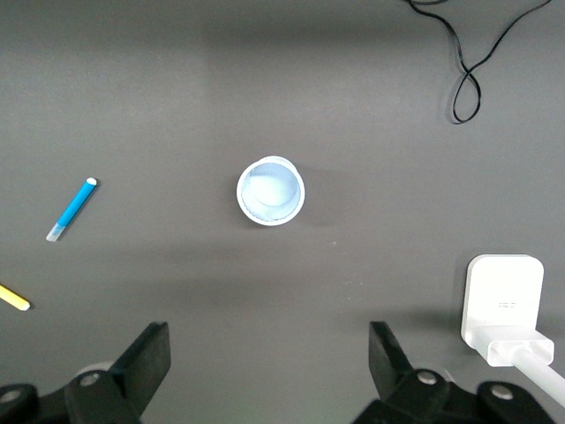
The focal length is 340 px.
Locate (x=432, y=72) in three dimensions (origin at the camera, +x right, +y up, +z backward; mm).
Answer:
(225, 214, -518)

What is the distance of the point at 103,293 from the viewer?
60.0 centimetres

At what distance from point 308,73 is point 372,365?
47.2cm

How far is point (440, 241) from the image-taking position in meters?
0.568

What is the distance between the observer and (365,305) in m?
0.593

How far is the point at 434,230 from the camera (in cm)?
56.5

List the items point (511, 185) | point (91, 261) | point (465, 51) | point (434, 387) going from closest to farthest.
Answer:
point (434, 387), point (465, 51), point (511, 185), point (91, 261)

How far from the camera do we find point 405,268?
1.898ft

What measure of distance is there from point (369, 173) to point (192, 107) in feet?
0.984

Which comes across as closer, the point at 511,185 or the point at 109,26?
the point at 109,26

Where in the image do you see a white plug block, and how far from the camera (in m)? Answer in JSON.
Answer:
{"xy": [504, 306], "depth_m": 0.571}

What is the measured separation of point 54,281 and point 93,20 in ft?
1.434

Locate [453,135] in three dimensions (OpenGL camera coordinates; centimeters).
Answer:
(26.5, 12.2, -53.5)

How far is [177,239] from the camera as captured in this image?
577 millimetres

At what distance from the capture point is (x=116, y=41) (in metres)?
0.519

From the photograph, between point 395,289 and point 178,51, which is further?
point 395,289

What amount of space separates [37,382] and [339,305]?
23.01 inches

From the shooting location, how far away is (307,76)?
1.716 ft
